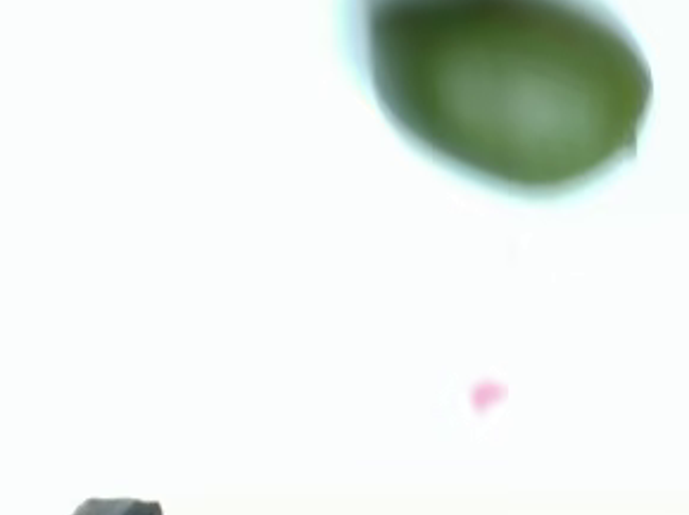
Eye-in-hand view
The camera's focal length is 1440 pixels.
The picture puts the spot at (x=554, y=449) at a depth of 41.7 cm.
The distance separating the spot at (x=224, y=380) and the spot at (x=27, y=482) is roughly 5.4 cm.
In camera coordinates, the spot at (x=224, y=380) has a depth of 38.7 cm.
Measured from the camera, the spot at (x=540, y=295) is 40.4 cm away.
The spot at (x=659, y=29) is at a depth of 39.5 cm.
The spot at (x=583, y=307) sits 40.9 cm from the camera.
